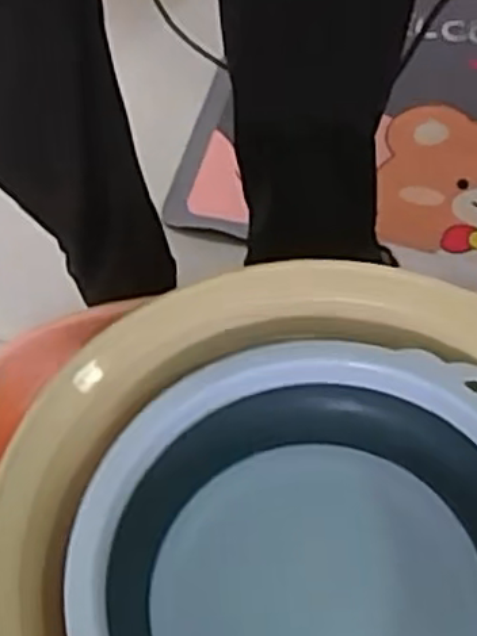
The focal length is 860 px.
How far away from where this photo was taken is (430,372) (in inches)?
21.32

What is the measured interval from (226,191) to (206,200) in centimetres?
2.6

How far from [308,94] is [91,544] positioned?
1.085 feet

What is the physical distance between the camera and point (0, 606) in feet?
1.48

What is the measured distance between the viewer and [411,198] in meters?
0.95

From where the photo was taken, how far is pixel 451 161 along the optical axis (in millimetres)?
964

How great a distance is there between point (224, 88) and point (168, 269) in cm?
31.3

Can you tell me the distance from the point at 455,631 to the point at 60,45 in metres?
0.44

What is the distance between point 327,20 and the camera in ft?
1.80

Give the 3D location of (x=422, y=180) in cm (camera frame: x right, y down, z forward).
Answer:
(20.2, -14.8, 95.9)

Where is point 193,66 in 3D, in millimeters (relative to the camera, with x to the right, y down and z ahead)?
(-53, -290, 1036)

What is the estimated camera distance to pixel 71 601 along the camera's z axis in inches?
18.37

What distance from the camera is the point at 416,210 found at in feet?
3.10

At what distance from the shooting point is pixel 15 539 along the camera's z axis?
47.4 cm

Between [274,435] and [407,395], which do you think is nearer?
[407,395]

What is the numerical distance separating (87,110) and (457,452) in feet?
1.04

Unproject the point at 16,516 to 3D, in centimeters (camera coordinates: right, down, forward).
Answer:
(-12.6, 11.4, 48.1)

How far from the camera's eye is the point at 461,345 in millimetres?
541
